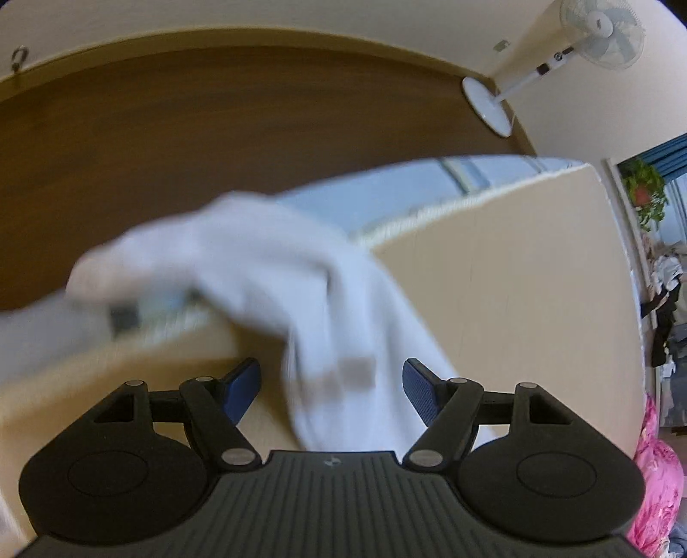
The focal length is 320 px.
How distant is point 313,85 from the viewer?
1.05 m

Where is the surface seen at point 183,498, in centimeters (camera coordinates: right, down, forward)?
(-3.0, 3.8, 4.7)

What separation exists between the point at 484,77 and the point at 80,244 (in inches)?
89.76

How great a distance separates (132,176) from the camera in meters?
0.69

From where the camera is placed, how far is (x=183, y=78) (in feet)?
2.64

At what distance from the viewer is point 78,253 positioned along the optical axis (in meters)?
0.60

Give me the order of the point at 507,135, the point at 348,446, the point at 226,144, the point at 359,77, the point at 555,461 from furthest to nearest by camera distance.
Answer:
1. the point at 507,135
2. the point at 359,77
3. the point at 226,144
4. the point at 348,446
5. the point at 555,461

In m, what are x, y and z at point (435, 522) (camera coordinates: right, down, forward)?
(0.016, 0.038, 0.045)

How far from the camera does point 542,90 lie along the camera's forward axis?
140.5 centimetres

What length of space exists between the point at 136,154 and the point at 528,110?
2096 mm

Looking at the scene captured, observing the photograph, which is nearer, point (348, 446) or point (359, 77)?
point (348, 446)

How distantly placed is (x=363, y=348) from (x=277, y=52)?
1336 millimetres

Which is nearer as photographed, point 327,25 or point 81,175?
point 81,175

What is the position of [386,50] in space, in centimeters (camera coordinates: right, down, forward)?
(19.8, -119.5, 121.6)

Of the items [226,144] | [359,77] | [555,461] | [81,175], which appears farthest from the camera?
[359,77]

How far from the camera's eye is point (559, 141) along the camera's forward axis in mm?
1510

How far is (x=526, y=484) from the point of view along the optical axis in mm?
49

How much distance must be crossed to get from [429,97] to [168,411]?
1.76 meters

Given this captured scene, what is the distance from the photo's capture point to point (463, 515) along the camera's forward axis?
4.5cm

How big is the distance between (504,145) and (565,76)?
658mm

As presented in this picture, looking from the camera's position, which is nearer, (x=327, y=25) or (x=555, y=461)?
(x=555, y=461)

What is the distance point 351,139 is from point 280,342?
3.607 feet

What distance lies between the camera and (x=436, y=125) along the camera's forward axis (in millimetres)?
1357
